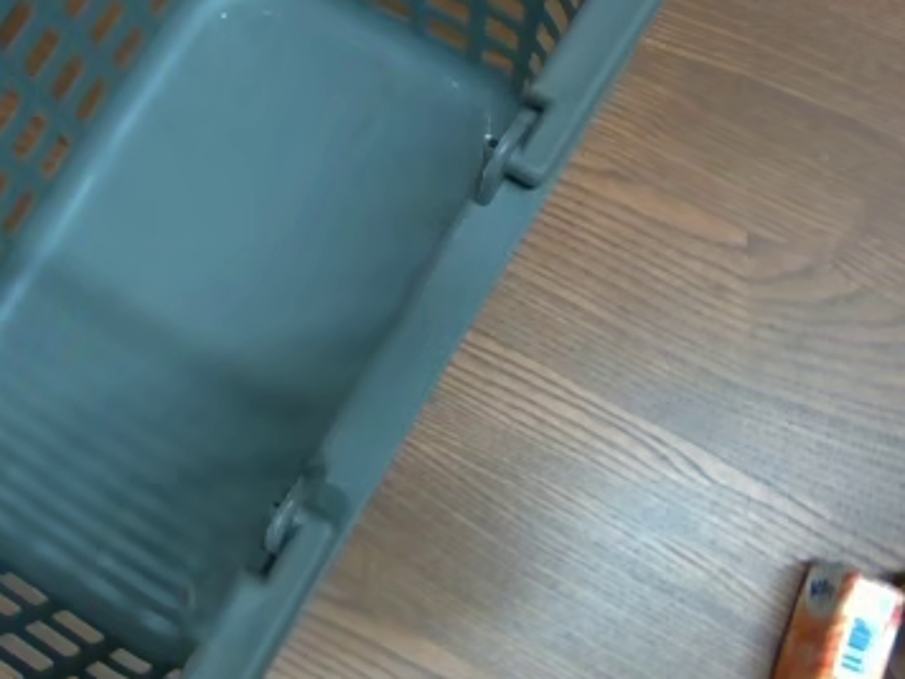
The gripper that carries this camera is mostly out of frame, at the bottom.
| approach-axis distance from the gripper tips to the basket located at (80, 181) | 39.3 centimeters. |
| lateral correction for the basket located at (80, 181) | Left. |
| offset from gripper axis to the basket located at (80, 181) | Left: 19.5 centimeters, then down: 3.5 centimeters. |
